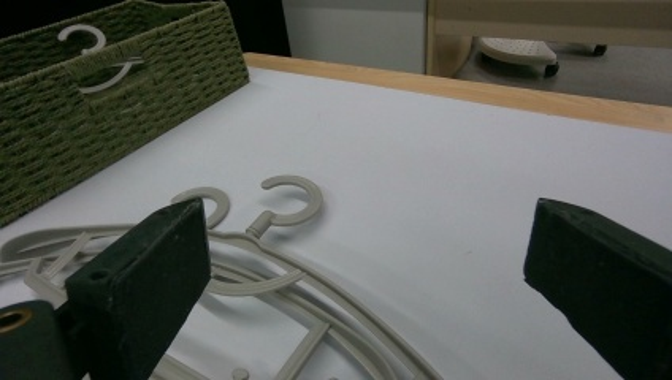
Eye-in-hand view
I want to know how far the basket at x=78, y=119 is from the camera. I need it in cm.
38.2
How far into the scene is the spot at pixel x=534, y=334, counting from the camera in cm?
20.5
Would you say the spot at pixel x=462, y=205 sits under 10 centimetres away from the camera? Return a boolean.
False
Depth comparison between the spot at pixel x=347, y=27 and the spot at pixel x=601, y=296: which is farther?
spot at pixel x=347, y=27
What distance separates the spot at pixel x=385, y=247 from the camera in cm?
27.0
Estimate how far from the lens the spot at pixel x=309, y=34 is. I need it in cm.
164.4
